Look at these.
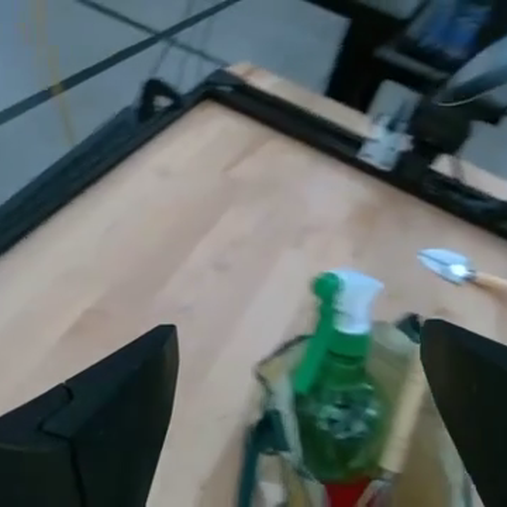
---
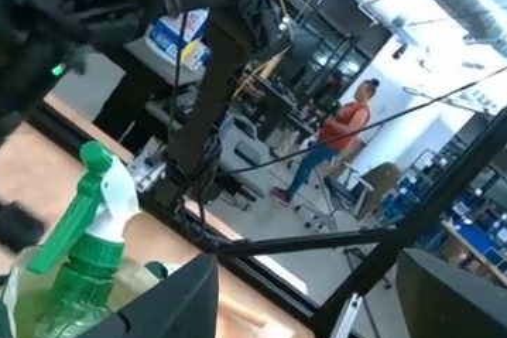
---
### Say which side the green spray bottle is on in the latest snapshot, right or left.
left

